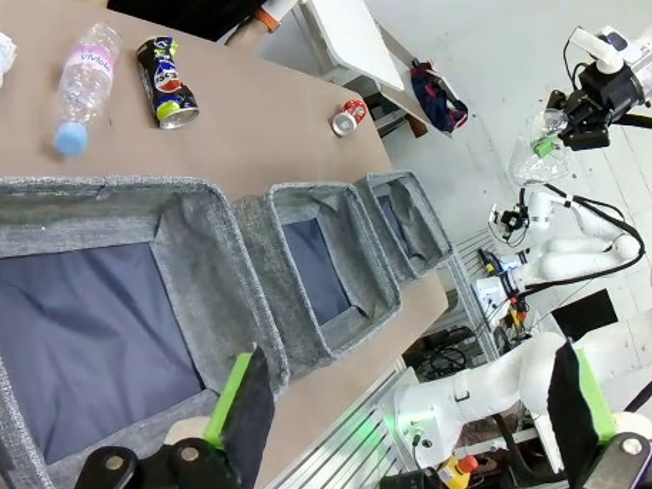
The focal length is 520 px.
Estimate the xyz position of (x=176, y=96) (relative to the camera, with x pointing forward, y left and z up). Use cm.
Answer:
(57.8, 18.0, 17.3)

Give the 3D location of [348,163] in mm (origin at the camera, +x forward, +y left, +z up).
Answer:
(1072, -47, 170)

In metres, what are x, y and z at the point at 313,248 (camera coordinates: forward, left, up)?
(0.797, 0.020, -0.007)

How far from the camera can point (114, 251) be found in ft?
1.548

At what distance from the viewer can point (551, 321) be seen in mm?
2907

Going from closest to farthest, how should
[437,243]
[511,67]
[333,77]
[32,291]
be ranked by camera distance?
[32,291], [437,243], [333,77], [511,67]

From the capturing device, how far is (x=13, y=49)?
391 millimetres

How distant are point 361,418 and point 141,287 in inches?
25.81

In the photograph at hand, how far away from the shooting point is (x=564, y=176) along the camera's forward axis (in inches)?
136.52

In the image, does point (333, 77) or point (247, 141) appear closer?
point (247, 141)

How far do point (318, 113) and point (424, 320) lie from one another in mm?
489

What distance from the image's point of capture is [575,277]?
197.3 cm

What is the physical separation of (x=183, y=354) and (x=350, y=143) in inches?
28.65

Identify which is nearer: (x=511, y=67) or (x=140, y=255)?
(x=140, y=255)

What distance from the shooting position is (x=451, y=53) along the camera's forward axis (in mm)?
3738

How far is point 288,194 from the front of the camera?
690 millimetres

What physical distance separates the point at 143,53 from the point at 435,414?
891 millimetres

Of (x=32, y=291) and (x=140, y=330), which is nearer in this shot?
(x=32, y=291)

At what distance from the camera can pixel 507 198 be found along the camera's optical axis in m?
3.688

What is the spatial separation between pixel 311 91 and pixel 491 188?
2.986 metres

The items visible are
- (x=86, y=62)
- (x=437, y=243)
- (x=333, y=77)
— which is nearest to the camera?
(x=86, y=62)

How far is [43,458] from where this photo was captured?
0.328m

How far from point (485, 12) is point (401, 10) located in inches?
30.48
